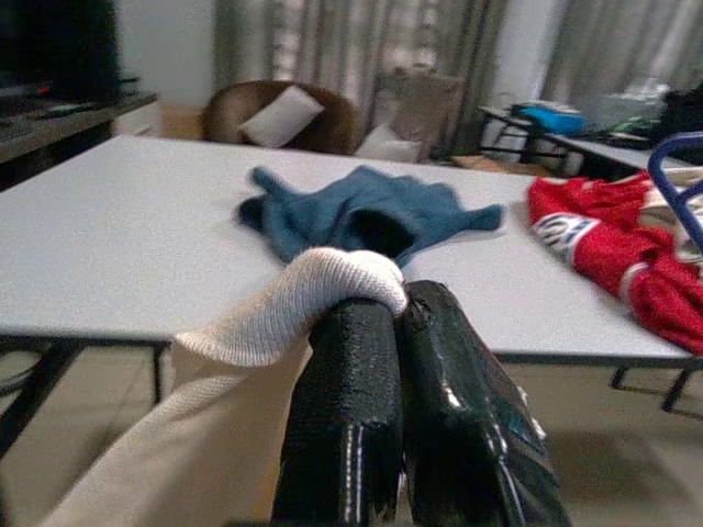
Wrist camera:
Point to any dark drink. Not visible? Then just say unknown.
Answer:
unknown
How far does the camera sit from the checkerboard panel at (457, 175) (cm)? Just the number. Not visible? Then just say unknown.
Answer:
unknown
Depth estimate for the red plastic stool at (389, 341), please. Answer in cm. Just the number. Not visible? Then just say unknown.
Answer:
unknown
